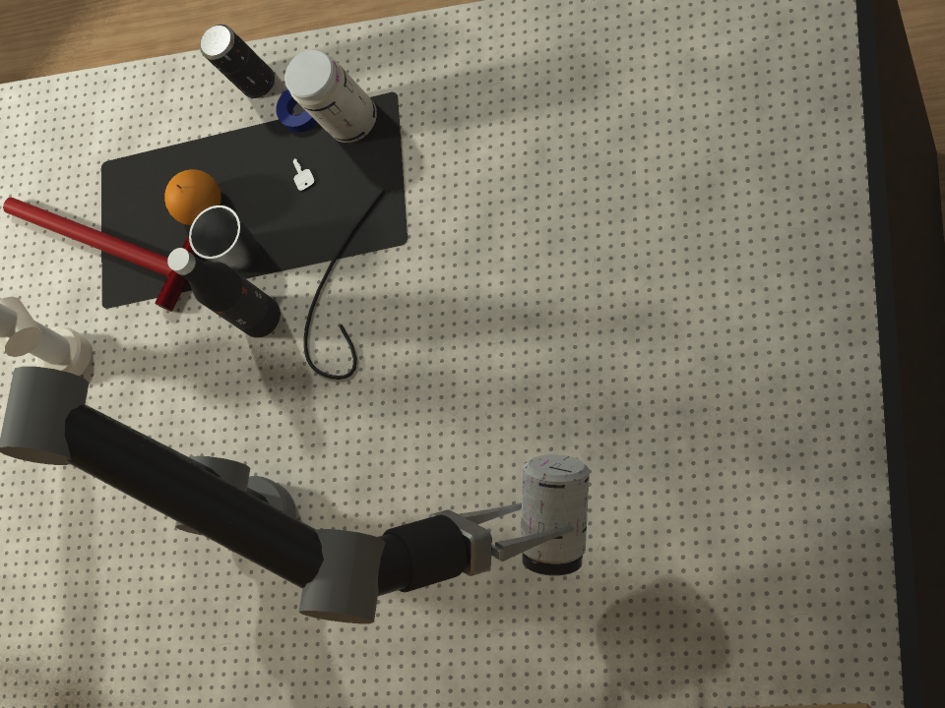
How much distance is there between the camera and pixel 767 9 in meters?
2.299

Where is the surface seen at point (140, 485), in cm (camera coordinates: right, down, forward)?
(-34.5, 13.6, 184.1)

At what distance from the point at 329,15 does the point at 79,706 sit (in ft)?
5.236

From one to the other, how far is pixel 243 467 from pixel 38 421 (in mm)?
417

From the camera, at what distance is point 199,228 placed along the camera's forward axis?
2.409m

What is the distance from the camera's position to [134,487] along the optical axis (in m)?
1.843

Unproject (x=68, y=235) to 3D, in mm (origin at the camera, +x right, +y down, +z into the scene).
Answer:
(-580, -170, 2548)

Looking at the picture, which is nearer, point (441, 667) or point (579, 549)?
point (579, 549)

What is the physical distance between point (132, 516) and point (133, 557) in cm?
5.6

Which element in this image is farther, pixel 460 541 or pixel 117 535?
pixel 117 535

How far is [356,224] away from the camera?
7.893 feet

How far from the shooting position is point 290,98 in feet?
8.163

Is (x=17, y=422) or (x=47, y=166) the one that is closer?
(x=17, y=422)

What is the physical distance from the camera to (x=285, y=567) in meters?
1.850

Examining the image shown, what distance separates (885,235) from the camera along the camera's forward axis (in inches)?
79.56

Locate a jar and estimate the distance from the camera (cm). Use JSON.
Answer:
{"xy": [555, 509], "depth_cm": 201.2}

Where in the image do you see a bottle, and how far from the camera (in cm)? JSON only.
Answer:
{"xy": [227, 293], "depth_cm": 228.3}

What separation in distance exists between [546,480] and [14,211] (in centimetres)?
101.6

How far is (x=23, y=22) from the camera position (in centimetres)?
370.6
